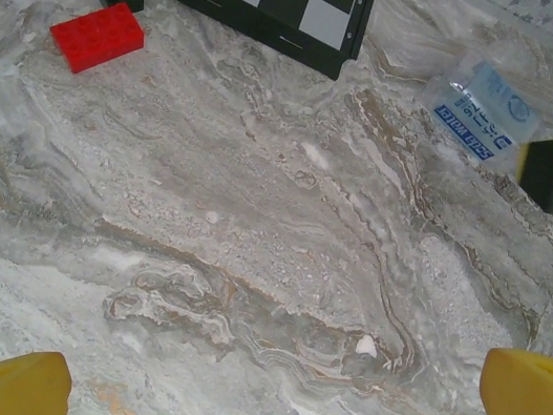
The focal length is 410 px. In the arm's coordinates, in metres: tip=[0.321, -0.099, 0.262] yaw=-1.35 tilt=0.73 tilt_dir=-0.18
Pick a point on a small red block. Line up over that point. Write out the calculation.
Small red block: at (97, 37)
Where the gripper would land: (169, 328)
Offset right in the picture ≈ -0.071 m
Offset up in the picture ≈ 0.223 m
Picture right, in the arm's axes = (cos(yaw), sin(yaw)) = (cos(-1.35), sin(-1.35)) = (0.219, -0.976)
Picture up, in the arm's axes = (-sin(yaw), cos(yaw)) = (0.976, 0.219)
Move = offset right × picture right + offset up × picture up = -0.071 × (0.219, -0.976) + 0.223 × (0.976, 0.219) = (0.202, 0.118) m
Target = tip + move = (0.321, -0.099) + (0.202, 0.118) = (0.523, 0.019) m
Length of the move = √(0.202² + 0.118²) = 0.234 m
Already lined up (within 0.02 m)? 0.234 ≥ 0.02, so no
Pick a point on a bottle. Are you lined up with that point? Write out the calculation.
Bottle: at (483, 108)
Where the gripper would land: (169, 328)
Offset right in the picture ≈ 0.273 m
Offset up in the picture ≈ 0.199 m
Picture right, in the arm's axes = (cos(yaw), sin(yaw)) = (cos(-1.35), sin(-1.35)) = (0.219, -0.976)
Picture up, in the arm's axes = (-sin(yaw), cos(yaw)) = (0.976, 0.219)
Move = offset right × picture right + offset up × picture up = 0.273 × (0.219, -0.976) + 0.199 × (0.976, 0.219) = (0.254, -0.223) m
Target = tip + move = (0.321, -0.099) + (0.254, -0.223) = (0.575, -0.322) m
Length of the move = √(0.254² + (-0.223)²) = 0.338 m
Lined up (within 0.02 m)? 0.338 ≥ 0.02, so no
